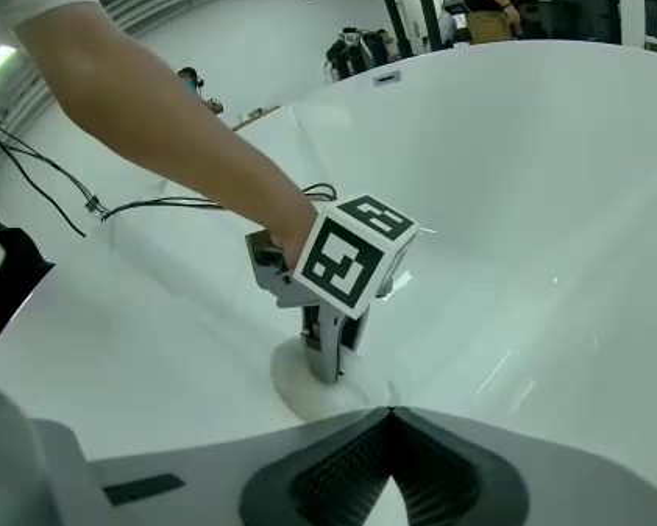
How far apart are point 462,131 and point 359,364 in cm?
50.8

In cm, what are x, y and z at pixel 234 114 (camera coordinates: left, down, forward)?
(127.7, -189.6, 290.1)

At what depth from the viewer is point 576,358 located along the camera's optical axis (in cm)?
22.8

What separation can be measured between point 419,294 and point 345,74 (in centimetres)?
76.1

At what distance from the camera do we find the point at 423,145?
0.548 m

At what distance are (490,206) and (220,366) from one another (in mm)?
753

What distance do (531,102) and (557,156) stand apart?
108 mm

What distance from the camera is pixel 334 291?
177 millimetres

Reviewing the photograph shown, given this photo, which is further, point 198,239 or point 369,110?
point 198,239

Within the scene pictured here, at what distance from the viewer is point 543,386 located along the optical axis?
9.47 inches

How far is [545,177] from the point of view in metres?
0.309

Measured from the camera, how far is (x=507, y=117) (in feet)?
1.071

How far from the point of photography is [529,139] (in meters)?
0.308

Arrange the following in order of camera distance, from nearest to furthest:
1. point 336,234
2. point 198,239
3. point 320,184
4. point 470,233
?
point 336,234, point 470,233, point 198,239, point 320,184

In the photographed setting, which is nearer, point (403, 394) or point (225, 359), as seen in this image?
point (403, 394)

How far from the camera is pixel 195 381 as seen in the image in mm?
540

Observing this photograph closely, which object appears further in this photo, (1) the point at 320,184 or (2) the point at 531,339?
(1) the point at 320,184

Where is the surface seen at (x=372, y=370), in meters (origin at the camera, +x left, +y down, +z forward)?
(-0.047, 0.127, 0.258)

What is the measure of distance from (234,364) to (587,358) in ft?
2.420

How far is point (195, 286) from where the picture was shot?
785mm

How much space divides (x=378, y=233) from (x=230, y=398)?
20.93 inches

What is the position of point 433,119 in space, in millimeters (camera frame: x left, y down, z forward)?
(-226, -348, 484)

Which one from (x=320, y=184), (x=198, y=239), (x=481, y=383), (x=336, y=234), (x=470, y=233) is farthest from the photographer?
(x=320, y=184)
